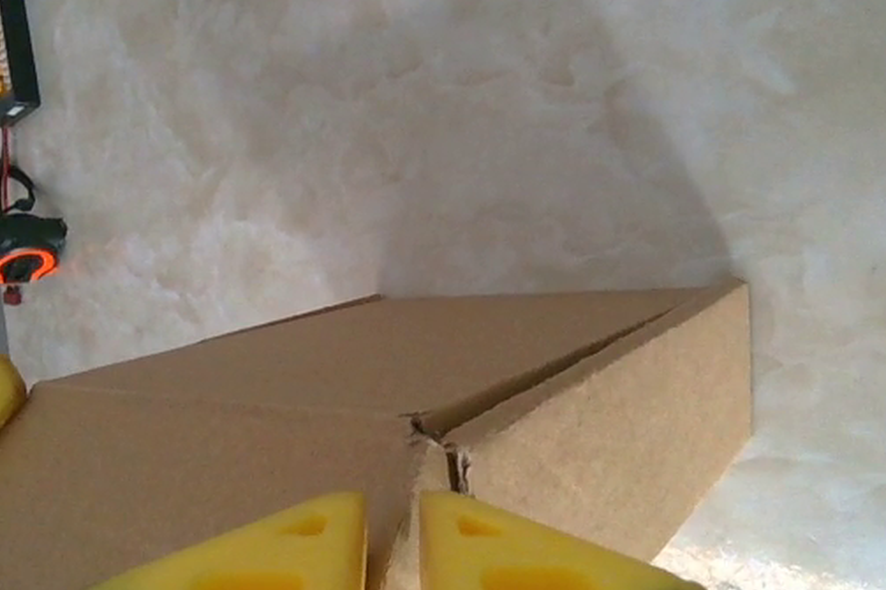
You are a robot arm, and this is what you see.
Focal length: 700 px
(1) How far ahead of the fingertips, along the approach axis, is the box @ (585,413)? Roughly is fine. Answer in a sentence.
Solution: Moving straight along its axis, the tool tip reaches the level of the box @ (585,413) after 4 cm.
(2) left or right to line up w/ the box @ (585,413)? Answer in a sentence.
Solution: To line up with the box @ (585,413), the gripper must shift right.
